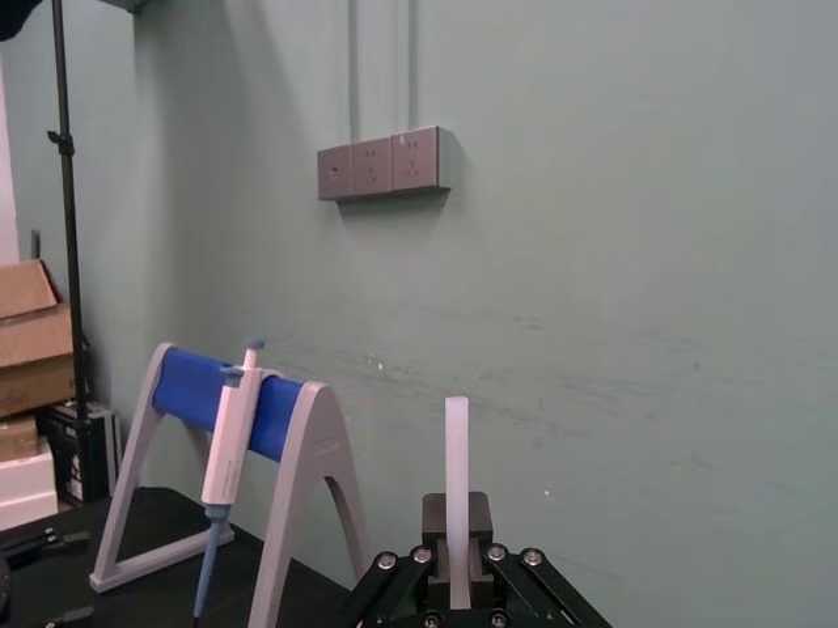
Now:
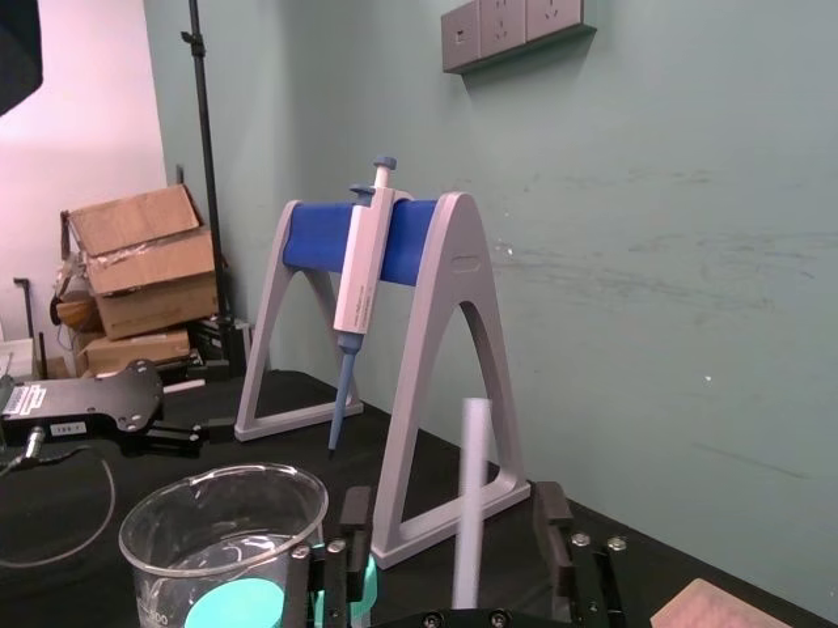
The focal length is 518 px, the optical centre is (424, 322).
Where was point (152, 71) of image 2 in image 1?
[6, 128]
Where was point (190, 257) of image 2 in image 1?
[44, 338]
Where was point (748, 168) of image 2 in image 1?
[568, 322]
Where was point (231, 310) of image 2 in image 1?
[90, 393]
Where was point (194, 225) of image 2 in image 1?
[50, 303]
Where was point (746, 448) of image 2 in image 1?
[578, 554]
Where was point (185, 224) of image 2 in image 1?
[39, 302]
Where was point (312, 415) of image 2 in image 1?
[178, 551]
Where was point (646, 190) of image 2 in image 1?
[493, 328]
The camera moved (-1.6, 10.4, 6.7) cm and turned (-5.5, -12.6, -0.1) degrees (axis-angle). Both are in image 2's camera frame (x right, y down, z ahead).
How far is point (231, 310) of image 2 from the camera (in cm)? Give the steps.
In image 1: (90, 393)
Lens distortion: small
Without the rotation = (90, 393) rotated by (5.5, 12.6, 0.1) degrees = (235, 338)
Parallax in y = 338 − 310 = 28 px
Pixels from centre = 338 − 322 = 16 px
Depth = (focal length × move down − pixels from centre × move ahead) ÷ parallax = (518 × 10.4 − 16 × 6.7) ÷ 28 = (5387.2 − 107.2) ÷ 28 = 5280 ÷ 28 = 188.6 cm
